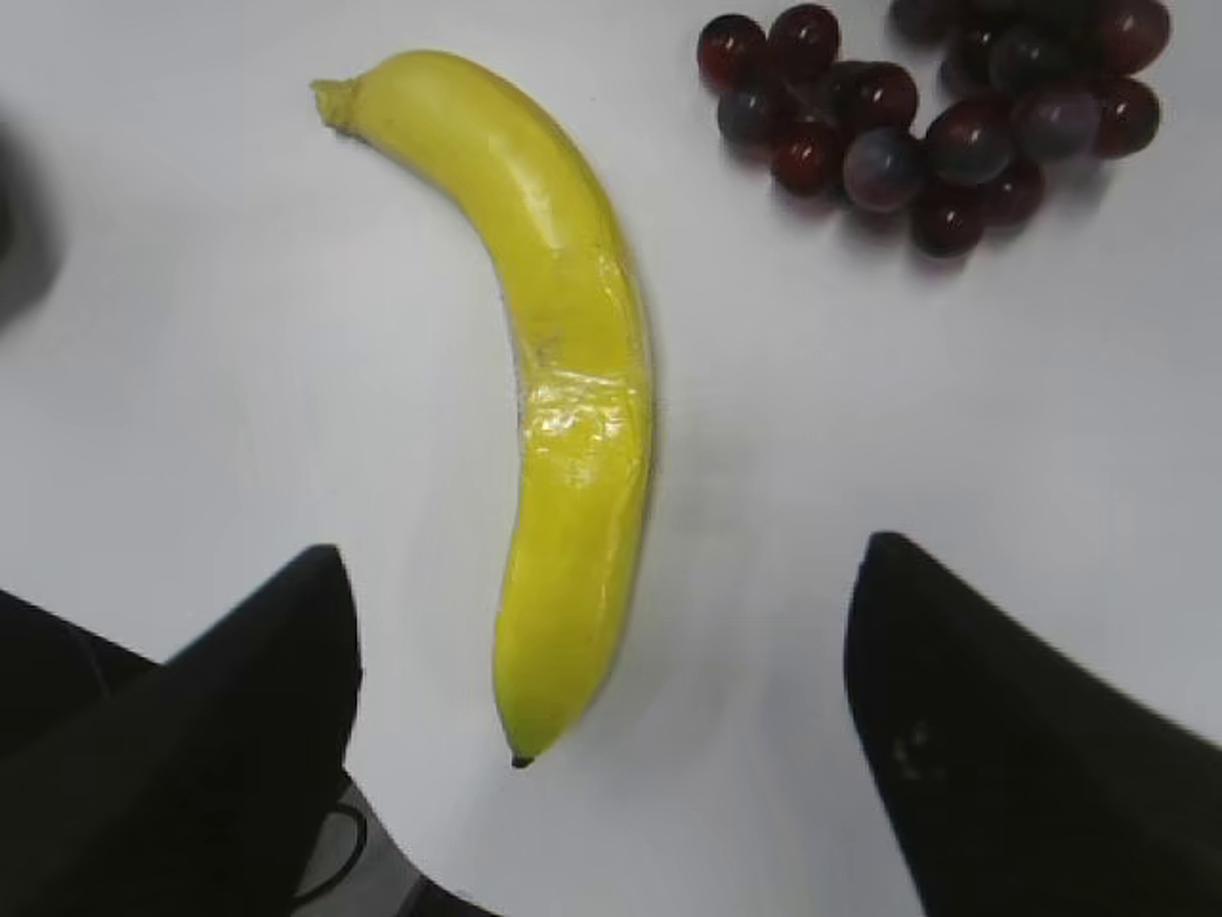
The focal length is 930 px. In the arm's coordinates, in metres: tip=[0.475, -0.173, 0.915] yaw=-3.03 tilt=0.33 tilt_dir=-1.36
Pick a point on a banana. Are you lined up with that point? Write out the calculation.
Banana: at (564, 383)
Where the gripper would land: (611, 491)
Gap right in the picture: about -0.011 m
Gap up in the picture: about 0.025 m
Picture right, in the arm's axes = (cos(yaw), sin(yaw)) = (cos(-3.03), sin(-3.03)) = (-0.994, -0.111)
Picture up, in the arm's axes = (-sin(yaw), cos(yaw)) = (0.111, -0.994)
Move = gap right * picture right + gap up * picture up = -0.011 * (-0.994, -0.111) + 0.025 * (0.111, -0.994) = (0.014, -0.024) m
Goal = tip + move = (0.475, -0.173) + (0.014, -0.024) = (0.489, -0.197) m
Distance to move = sqrt(0.014^2 + (-0.024)^2) = 0.028 m
Lined up (within 0.02 m)? 0.028 >= 0.02, so no
